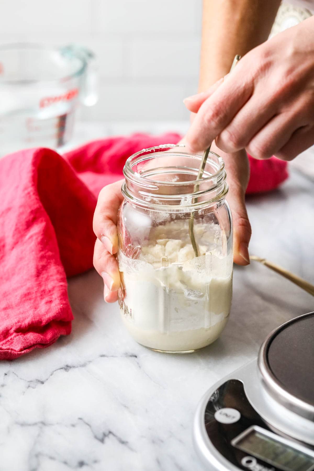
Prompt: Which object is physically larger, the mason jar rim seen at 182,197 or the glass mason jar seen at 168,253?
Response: the glass mason jar

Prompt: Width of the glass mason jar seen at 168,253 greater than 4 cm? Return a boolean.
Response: true

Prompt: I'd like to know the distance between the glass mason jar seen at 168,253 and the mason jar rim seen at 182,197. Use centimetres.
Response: around 4 cm

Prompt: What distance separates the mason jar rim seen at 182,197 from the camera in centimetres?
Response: around 46 cm

